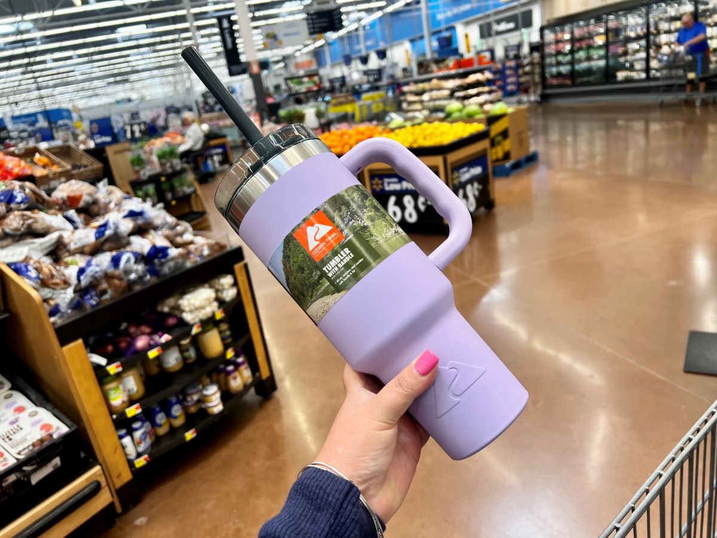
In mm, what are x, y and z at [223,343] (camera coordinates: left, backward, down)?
(647, -2559, 357)

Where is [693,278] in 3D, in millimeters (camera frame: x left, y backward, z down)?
(-2103, -3338, 62)

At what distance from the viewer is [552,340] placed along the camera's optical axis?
9.57ft

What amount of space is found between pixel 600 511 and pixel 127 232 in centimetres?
220

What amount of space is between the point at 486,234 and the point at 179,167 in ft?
14.0

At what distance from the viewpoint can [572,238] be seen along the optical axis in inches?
171

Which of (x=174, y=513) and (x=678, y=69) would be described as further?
(x=678, y=69)

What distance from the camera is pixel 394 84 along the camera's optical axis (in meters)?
14.8

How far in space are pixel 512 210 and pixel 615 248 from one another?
59.4 inches

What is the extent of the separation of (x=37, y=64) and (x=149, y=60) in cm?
555

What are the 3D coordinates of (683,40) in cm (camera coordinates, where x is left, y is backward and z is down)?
(-623, -1020, -436)

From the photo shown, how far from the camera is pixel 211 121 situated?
15.3 metres

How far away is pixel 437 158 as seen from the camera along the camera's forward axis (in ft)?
15.7

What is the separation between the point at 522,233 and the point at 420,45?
2144 cm

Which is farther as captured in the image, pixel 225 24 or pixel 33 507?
pixel 225 24

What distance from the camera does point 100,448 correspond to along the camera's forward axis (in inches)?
81.1

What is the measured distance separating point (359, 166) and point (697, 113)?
10627 mm

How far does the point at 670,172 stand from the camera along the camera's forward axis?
18.9 ft

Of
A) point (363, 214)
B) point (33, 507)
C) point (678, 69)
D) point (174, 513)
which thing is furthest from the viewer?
point (678, 69)

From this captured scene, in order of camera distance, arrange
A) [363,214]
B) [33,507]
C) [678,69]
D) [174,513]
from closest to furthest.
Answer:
[363,214] → [33,507] → [174,513] → [678,69]

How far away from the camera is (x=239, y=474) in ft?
7.56

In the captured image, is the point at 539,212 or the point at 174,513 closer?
the point at 174,513

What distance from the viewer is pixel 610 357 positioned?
8.83ft
